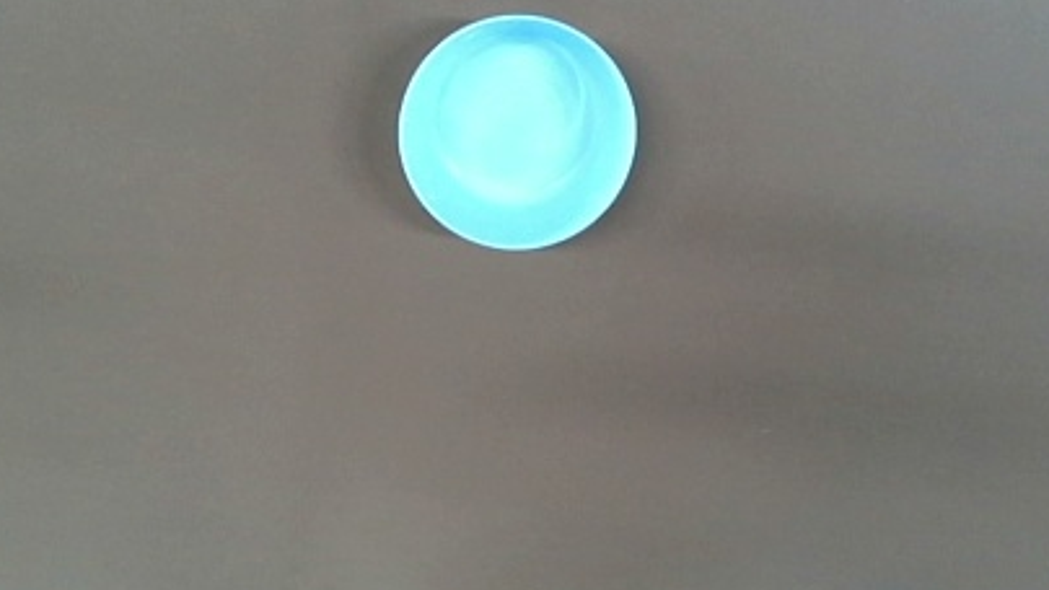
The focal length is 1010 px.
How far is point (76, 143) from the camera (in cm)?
54.1
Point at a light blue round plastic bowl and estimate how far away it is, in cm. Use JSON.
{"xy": [516, 117], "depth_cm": 54.4}
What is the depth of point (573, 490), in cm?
62.2
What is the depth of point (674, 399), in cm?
60.4
